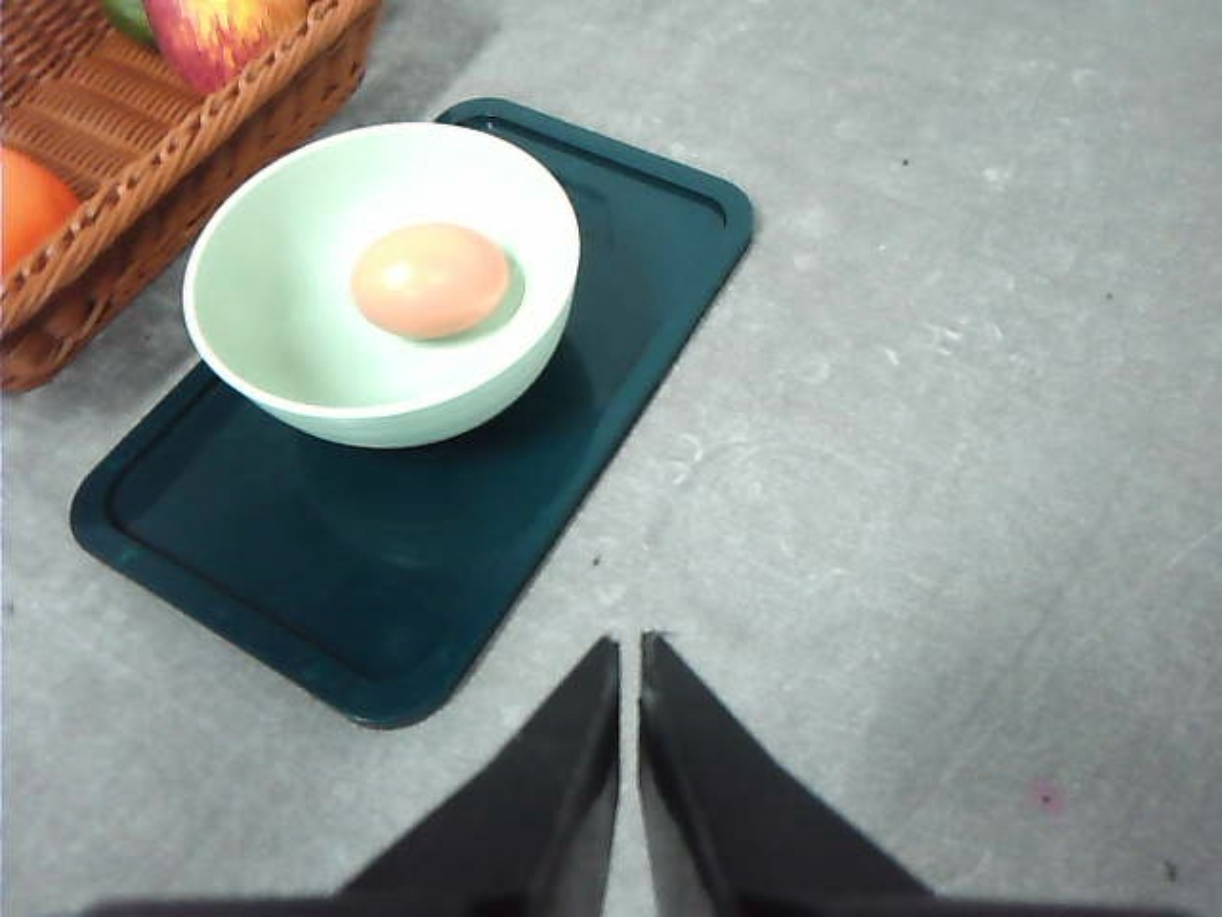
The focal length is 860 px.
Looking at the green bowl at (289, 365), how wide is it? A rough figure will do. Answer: 14 centimetres.
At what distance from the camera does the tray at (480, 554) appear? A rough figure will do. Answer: 30 centimetres.
